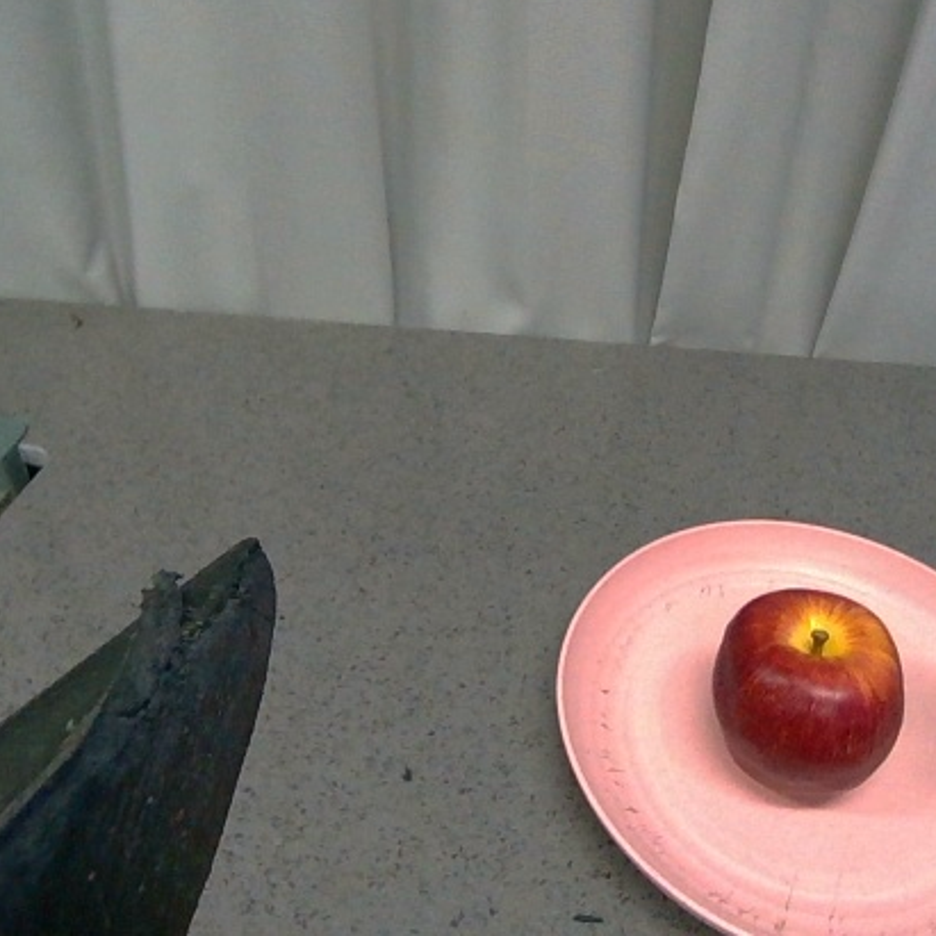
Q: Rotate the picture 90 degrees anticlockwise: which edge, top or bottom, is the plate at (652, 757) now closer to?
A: top
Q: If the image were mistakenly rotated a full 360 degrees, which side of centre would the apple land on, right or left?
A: right
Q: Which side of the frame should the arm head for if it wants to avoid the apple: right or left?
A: left
